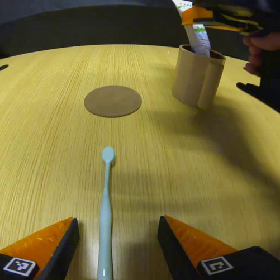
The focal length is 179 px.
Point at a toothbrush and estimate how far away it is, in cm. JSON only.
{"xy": [105, 225], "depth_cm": 15.5}
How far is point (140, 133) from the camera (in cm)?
24.4
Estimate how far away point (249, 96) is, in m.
0.332
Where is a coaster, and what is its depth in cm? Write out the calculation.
Location: (113, 100)
Edges: (84, 101), (142, 101)
Apparent span = 142 − 84 = 58 px
Physical span ≈ 9.9 cm
Depth = focal length × physical span ÷ apparent span = 179 × 9.9 ÷ 58 = 30.6 cm
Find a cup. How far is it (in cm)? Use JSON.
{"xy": [198, 76], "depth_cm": 24.1}
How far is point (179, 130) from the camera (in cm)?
24.9
